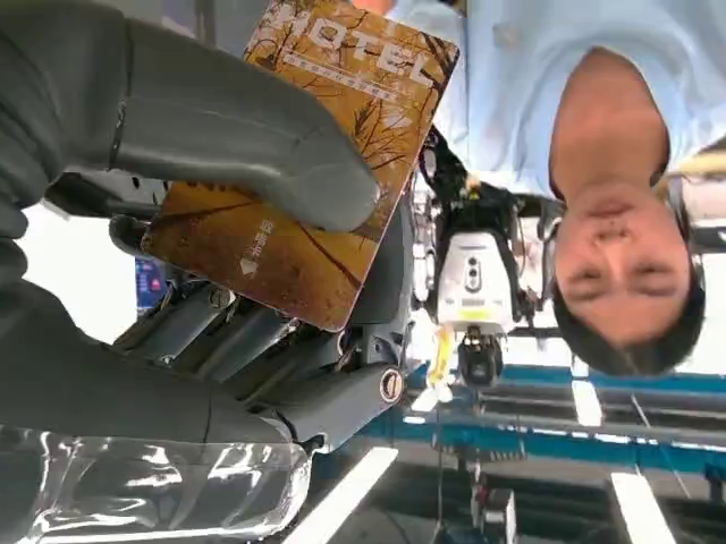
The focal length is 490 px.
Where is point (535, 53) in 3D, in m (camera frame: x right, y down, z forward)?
(0.222, -0.281, 0.630)

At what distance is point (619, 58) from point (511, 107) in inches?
5.35

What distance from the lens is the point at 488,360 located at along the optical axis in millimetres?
1940

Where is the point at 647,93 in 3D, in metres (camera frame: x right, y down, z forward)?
(0.343, -0.216, 0.589)

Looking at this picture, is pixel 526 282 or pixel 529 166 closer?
pixel 529 166

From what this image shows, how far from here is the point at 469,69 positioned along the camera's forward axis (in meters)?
0.658

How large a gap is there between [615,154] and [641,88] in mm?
81

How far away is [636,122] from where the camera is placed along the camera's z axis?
595mm

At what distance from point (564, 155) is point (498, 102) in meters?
0.113

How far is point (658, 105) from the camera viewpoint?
1.925 ft

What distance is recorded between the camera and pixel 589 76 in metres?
0.606

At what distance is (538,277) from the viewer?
187.0 cm

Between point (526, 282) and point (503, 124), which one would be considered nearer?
point (503, 124)

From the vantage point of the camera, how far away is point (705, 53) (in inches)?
23.02

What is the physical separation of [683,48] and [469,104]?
0.844 feet

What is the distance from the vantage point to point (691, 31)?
1.903 ft
